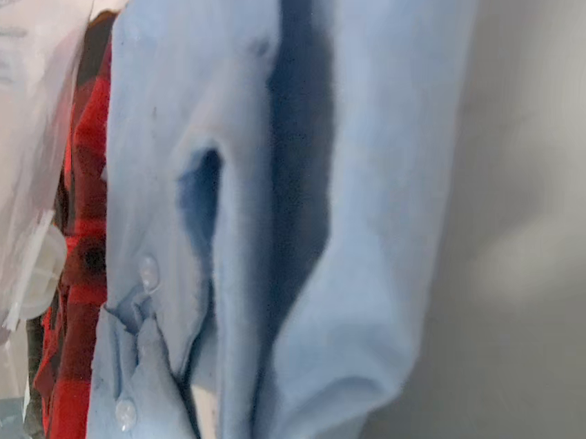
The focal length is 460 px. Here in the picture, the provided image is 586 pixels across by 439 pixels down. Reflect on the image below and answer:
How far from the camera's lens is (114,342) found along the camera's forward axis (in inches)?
6.40

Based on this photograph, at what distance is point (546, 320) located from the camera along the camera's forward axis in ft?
0.26

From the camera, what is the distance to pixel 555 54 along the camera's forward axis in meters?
0.08

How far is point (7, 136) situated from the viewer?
2.232 ft

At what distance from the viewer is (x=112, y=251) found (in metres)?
0.18

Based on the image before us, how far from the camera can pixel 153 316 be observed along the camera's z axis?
0.477 ft

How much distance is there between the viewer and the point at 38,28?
653mm

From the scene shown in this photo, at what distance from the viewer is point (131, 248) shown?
16.3cm
